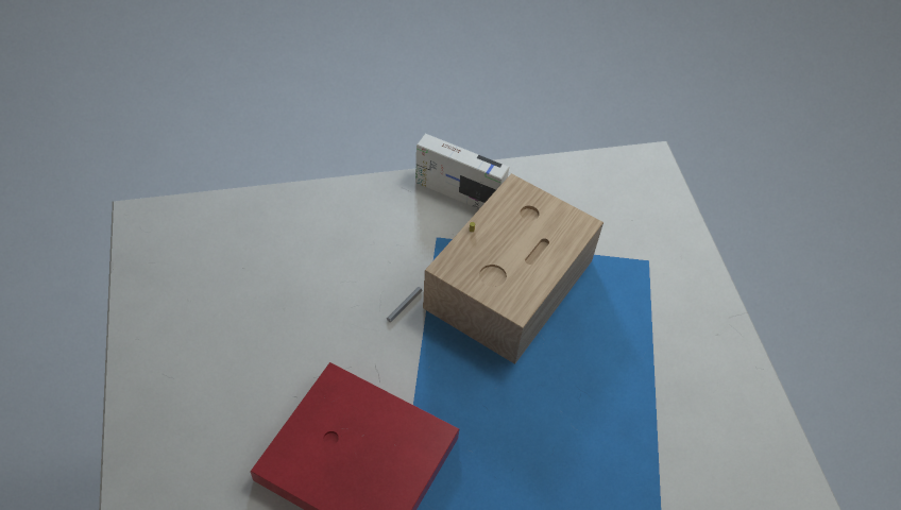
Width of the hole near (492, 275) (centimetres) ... 2.4 cm
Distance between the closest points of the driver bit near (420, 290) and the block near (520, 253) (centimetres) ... 1.1 cm
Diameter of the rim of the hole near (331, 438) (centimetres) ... 1.2 cm
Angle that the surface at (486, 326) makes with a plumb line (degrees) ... 0 degrees
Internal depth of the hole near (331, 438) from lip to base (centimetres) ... 0.3 cm
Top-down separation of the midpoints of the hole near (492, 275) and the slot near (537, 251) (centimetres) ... 5.0 cm
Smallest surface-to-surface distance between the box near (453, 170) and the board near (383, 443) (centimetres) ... 23.3 cm
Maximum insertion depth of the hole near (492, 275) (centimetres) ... 0.3 cm
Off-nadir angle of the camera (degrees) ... 37 degrees
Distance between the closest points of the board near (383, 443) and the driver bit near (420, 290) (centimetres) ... 7.1 cm
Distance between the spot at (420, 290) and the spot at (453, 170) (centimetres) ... 12.9 cm
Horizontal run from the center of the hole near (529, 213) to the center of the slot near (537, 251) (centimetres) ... 4.5 cm
